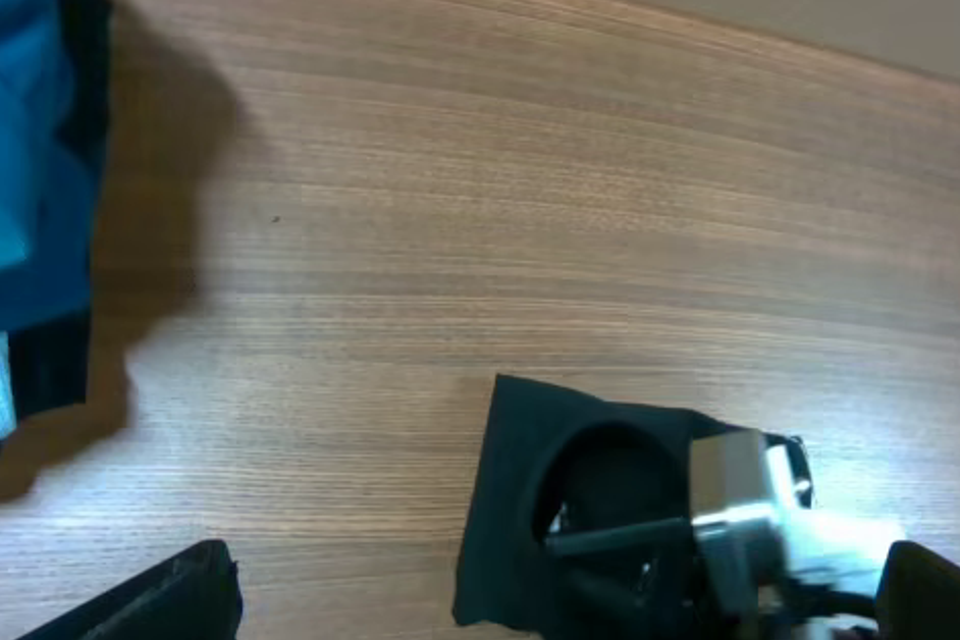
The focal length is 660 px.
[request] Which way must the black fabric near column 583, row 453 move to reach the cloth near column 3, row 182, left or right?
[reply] left
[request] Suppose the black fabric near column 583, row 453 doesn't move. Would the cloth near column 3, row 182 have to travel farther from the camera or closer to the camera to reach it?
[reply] farther
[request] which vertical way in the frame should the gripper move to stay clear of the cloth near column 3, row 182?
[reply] down
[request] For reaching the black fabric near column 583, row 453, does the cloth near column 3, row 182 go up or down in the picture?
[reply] down
